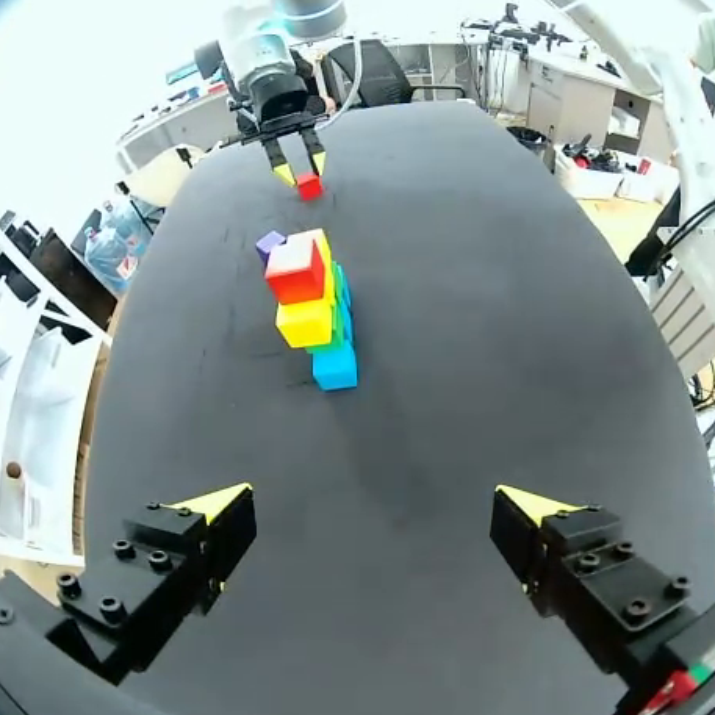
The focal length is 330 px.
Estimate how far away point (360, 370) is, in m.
0.286
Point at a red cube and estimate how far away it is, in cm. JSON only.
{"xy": [296, 268], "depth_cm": 18.9}
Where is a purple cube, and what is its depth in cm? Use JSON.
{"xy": [271, 238], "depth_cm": 34.4}
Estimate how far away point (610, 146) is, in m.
1.304
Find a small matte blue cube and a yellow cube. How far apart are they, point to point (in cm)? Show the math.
Small matte blue cube: pixel (334, 366), depth ≈ 25.6 cm
Yellow cube: pixel (302, 323), depth ≈ 20.8 cm
Offset in the image plane ≈ 3.2 cm
Depth offset = 25.6 - 20.8 = 4.8 cm
Total distance = √(offset in the image plane² + depth offset²) = √(3.2² + 4.8²) = 5.8 cm
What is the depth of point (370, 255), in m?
0.349
